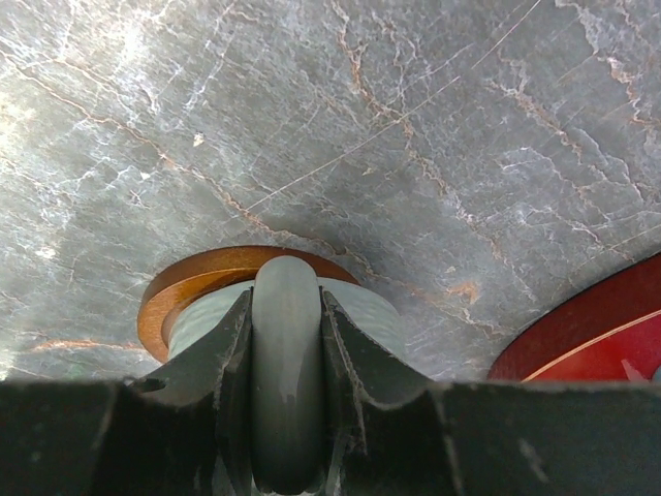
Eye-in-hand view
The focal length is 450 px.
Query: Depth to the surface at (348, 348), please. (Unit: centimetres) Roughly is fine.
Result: The surface at (348, 348) lies at roughly 9 centimetres from the camera.
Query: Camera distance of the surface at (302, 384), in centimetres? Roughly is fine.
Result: Measured from the camera, the surface at (302, 384) is 10 centimetres away.
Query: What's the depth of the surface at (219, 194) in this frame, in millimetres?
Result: The surface at (219, 194) appears at a camera distance of 156 millimetres.
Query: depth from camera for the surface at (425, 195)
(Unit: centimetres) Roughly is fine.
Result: The surface at (425, 195) appears at a camera distance of 17 centimetres.
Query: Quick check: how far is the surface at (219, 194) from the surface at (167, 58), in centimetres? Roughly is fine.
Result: From the surface at (219, 194) to the surface at (167, 58) it is 5 centimetres.
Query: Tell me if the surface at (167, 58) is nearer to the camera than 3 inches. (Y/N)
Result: N
